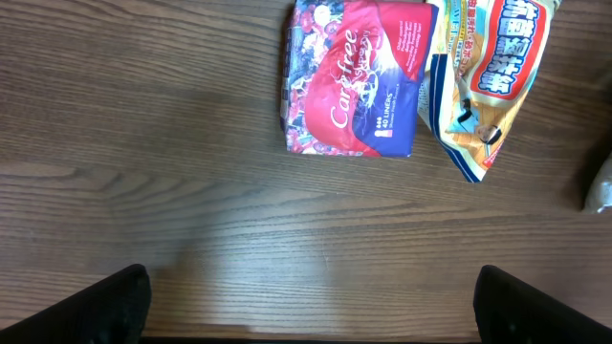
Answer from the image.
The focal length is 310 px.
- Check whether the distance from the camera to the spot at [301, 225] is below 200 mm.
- No.
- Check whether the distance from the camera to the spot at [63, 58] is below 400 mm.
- Yes.
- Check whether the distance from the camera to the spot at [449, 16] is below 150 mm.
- No.
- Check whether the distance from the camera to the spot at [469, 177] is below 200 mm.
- No.
